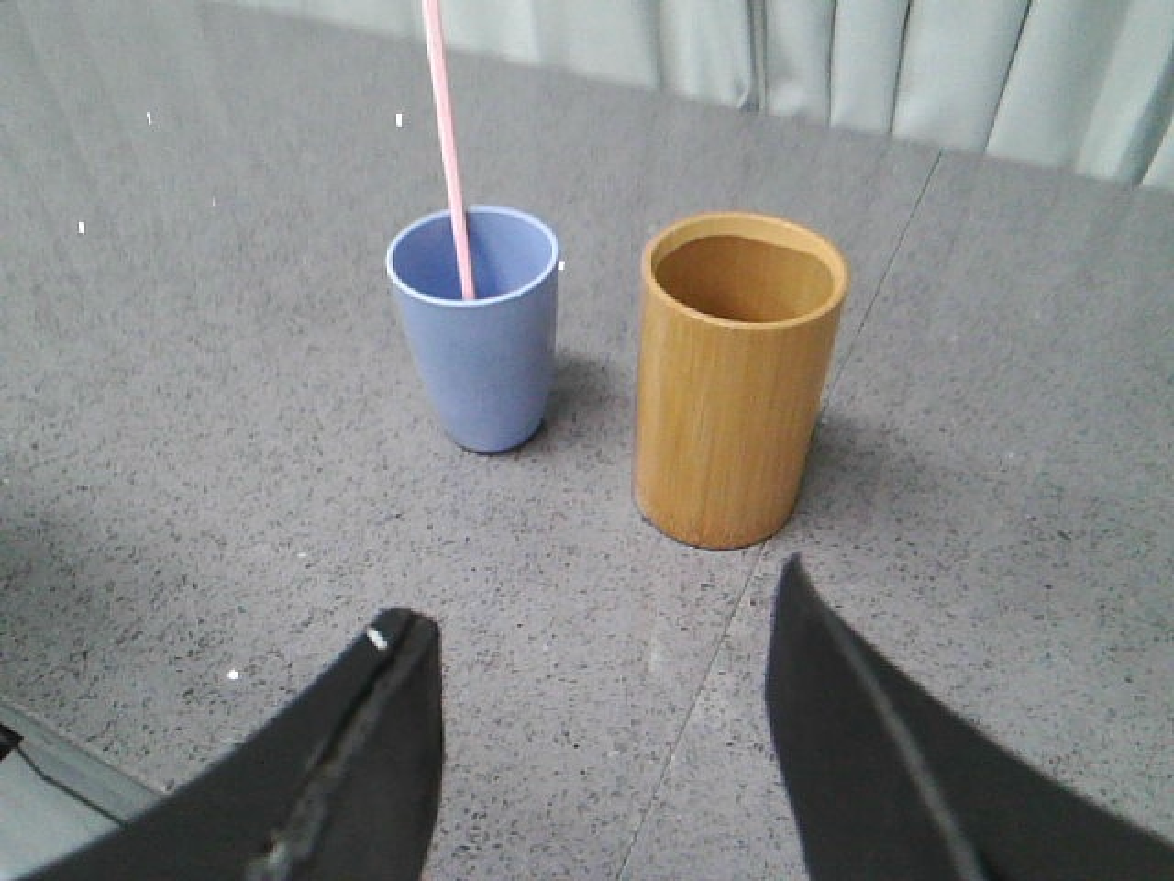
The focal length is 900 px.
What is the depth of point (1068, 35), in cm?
61.3
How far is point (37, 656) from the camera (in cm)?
38.5
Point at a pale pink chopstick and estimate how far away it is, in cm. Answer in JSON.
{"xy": [446, 105], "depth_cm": 40.6}
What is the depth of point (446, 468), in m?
0.46
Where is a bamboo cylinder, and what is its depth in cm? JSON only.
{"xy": [743, 289], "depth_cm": 40.2}
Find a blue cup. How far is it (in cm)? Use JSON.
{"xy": [483, 353], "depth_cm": 40.3}
